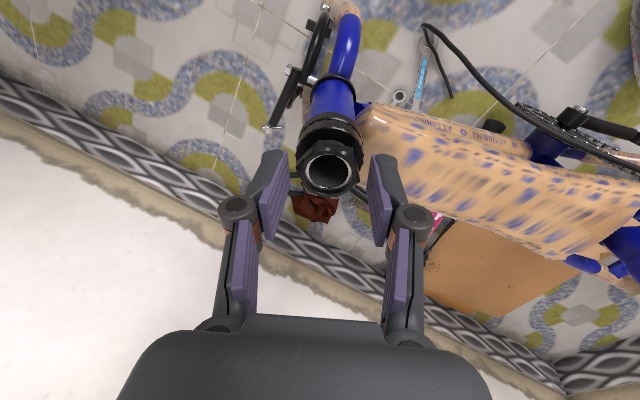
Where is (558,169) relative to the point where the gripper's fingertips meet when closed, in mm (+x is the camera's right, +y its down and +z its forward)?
(183, -16, 68)

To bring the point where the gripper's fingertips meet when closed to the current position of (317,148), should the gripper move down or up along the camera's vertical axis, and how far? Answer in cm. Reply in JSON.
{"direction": "up", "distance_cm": 1.9}

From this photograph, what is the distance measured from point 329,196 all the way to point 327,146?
31 mm

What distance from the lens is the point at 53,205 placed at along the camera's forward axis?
0.46m

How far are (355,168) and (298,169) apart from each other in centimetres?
3.1

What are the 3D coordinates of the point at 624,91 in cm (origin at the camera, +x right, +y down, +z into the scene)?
(45.3, -16.1, 38.7)

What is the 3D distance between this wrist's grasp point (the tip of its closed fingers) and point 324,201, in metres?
0.42

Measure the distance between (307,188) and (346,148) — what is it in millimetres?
32

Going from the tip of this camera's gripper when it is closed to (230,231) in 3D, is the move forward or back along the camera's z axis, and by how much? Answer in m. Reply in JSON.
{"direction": "back", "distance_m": 0.033}

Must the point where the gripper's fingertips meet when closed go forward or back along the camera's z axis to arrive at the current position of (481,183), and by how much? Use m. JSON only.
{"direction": "forward", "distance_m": 0.057}

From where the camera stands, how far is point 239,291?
78 mm

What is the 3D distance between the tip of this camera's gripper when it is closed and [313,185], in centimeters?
1.8

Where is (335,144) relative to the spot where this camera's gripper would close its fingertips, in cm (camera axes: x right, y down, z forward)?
(0.4, -2.2, 0.2)

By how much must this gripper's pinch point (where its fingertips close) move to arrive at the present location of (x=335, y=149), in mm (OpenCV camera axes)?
(4, -18, -2)

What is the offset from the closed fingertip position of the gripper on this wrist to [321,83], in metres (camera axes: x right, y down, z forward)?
(-0.003, -0.092, 0.088)

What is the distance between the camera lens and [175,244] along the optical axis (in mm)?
512

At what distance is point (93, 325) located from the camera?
376 mm

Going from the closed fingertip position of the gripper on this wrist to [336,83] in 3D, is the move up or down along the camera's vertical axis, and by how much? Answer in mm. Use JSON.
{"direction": "up", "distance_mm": 88}

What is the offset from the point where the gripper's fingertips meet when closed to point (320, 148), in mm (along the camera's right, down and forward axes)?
(-4, -19, -3)

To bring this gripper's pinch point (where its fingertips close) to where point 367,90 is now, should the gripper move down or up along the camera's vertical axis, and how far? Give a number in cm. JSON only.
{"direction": "up", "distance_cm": 18.3}
